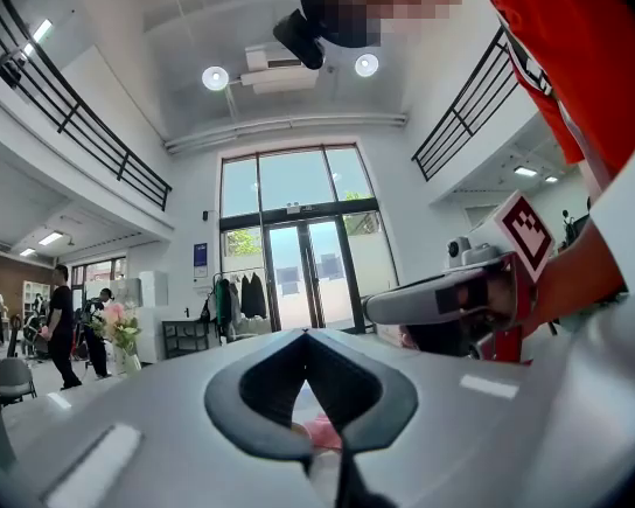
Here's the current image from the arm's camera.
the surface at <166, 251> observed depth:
297 cm.
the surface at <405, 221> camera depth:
363 cm.
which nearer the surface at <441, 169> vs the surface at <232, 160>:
The surface at <441, 169>.
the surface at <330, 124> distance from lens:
377 cm.
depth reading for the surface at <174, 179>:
330 cm.
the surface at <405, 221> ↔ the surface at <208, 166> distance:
471 cm.
